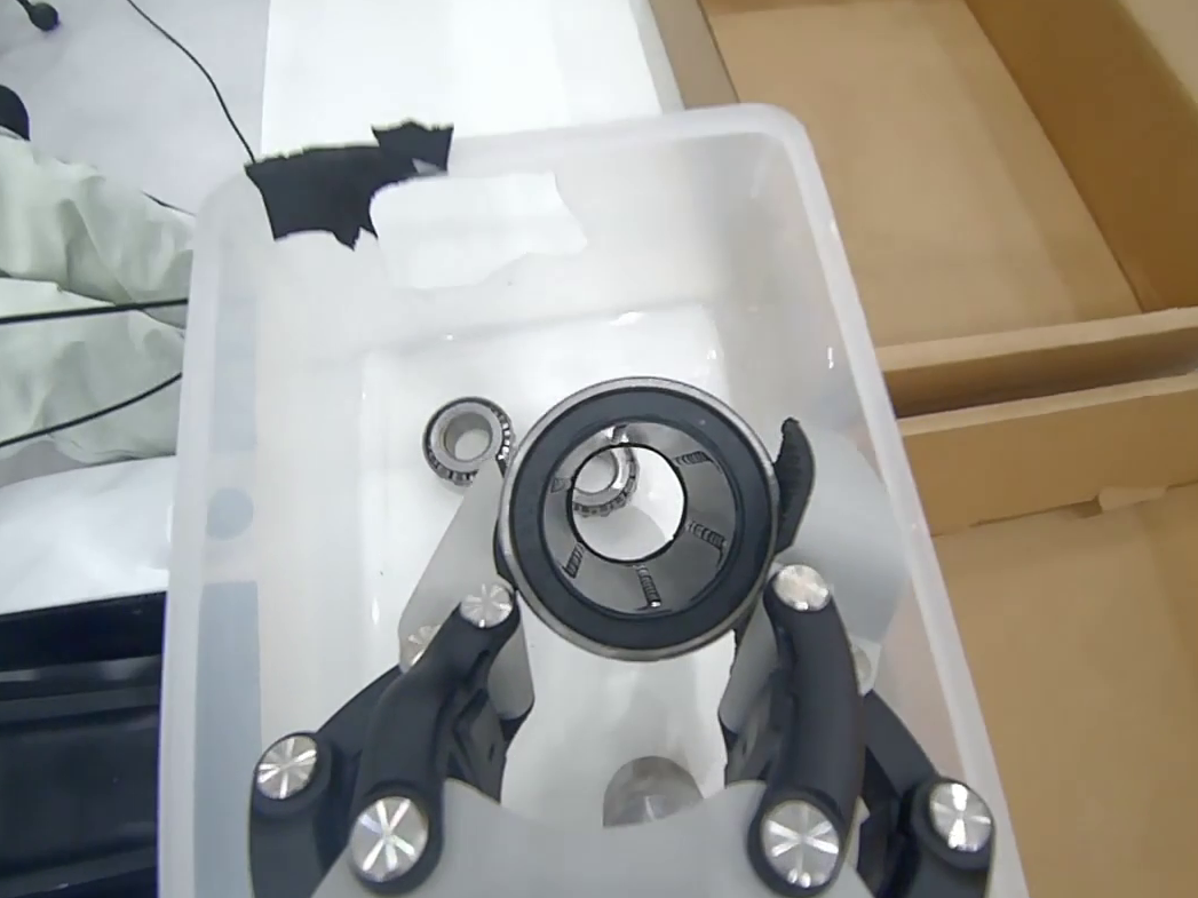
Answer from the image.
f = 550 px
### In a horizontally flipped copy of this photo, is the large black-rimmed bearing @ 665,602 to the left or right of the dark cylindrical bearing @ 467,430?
left

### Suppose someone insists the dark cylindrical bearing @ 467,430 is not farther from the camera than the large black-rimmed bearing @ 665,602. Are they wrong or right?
wrong

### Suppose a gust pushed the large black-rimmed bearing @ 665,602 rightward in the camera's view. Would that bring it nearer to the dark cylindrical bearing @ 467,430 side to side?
no

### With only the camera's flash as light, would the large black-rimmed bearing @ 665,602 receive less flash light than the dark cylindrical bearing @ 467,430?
no

